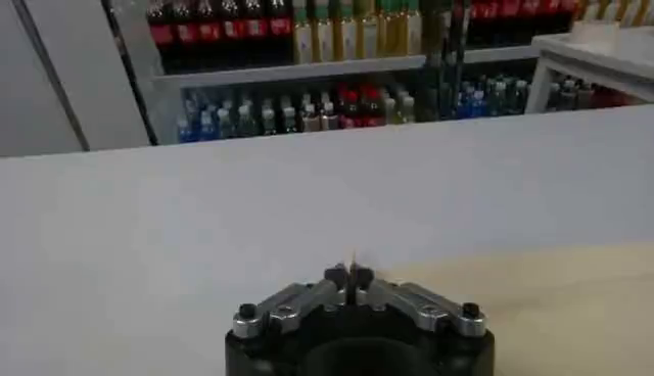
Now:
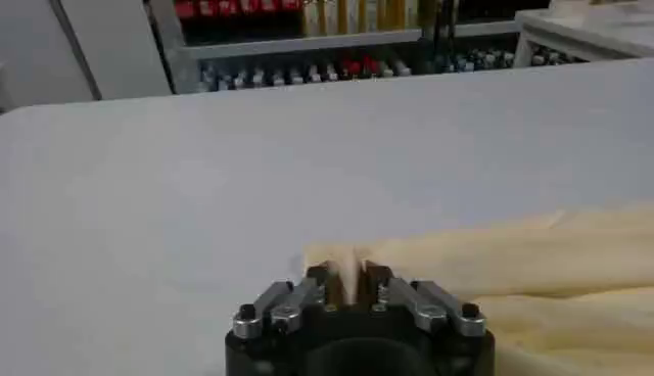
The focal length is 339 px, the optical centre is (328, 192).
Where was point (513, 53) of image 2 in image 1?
[528, 80]
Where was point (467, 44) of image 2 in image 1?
[476, 69]
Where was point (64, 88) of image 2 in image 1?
[39, 116]
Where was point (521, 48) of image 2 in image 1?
[539, 76]
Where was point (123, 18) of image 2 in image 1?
[103, 43]
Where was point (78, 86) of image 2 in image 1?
[54, 114]
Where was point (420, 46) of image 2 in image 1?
[424, 72]
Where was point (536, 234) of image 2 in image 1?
out of view
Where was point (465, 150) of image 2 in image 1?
[534, 267]
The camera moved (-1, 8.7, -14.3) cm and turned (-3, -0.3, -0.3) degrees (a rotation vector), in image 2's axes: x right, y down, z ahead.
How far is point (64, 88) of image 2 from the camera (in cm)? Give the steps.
Same point in image 1: (39, 116)
Lens distortion: small
Corrected for the turn = (39, 116) rotated by (3, 0.3, 0.3) degrees = (39, 96)
Disparity in x = 39 - 64 = -25 px
Pixels from centre = 39 - 328 = -289 px
Depth = (focal length * move right - pixels from centre * move ahead) / disparity = (339 * (-1) - (-289) * (-14.3)) / (-25) = (-339 - 4132.7) / (-25) = -4471.7 / (-25) = 178.9 cm
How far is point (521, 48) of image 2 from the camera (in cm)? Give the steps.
Same point in image 1: (539, 76)
Lens distortion: small
Corrected for the turn = (539, 76) rotated by (3, 0.3, 0.3) degrees = (546, 57)
Disparity in x = 546 - 521 = 25 px
Pixels from centre = 546 - 328 = 218 px
Depth = (focal length * move right - pixels from centre * move ahead) / disparity = (339 * (-1) - 218 * (-14.3)) / 25 = (-339 - (-3117.4)) / 25 = 2778.4 / 25 = 111.1 cm
